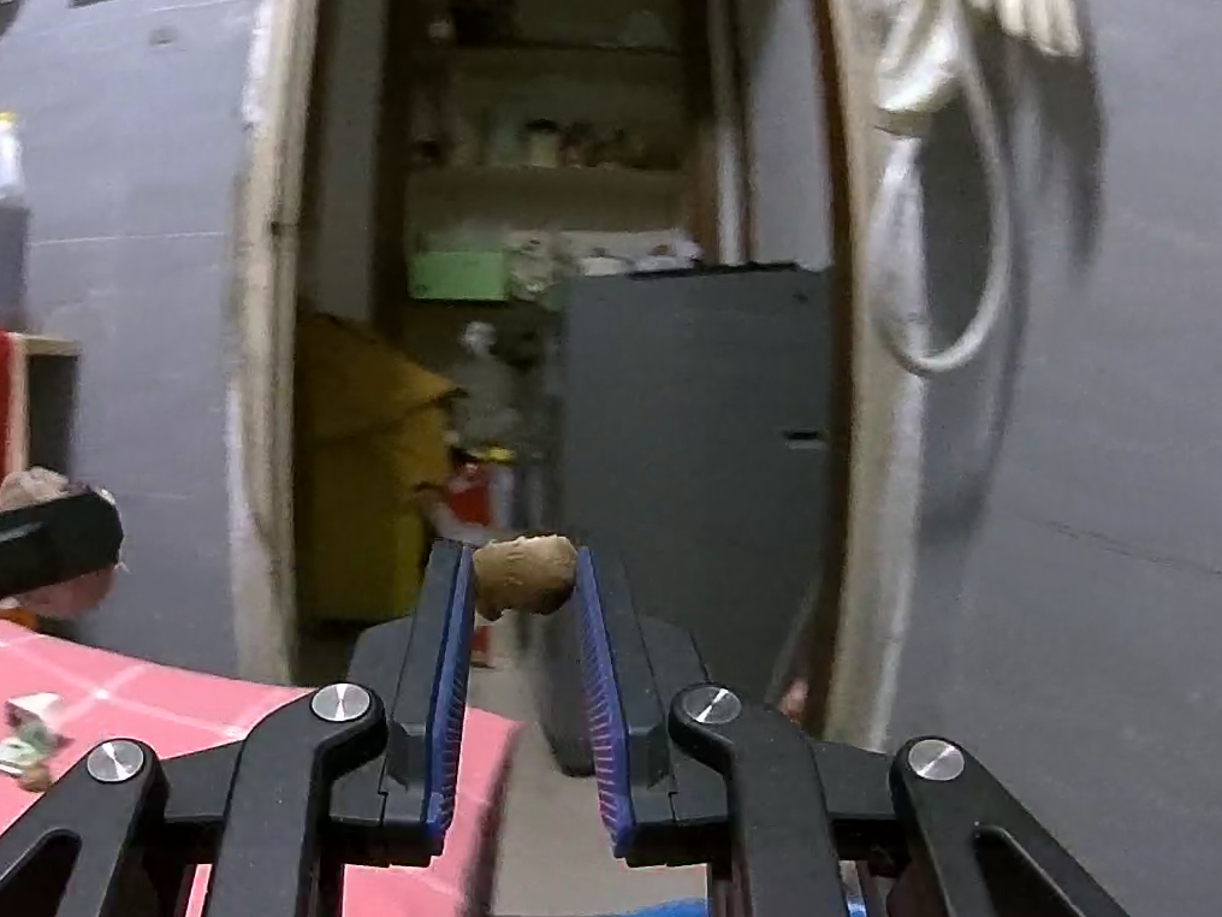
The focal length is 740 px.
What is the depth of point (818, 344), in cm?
114.6
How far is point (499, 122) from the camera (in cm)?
206.2
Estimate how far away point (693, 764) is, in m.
0.070
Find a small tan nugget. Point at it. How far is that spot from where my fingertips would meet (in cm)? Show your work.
Where the fingertips would meet: pixel (519, 573), depth ≈ 12.9 cm
Small tan nugget: pixel (523, 572), depth ≈ 12.4 cm
Forward = object depth − fingertip depth = 12.4 − 12.9 = -0.5 cm
Right of the fingertips ≈ 0.1 cm
Down from the fingertips ≈ -0.2 cm
Distance = √(forward² + right² + down²) = √((-0.5)² + 0.1² + (-0.2)²) = 0.5 cm
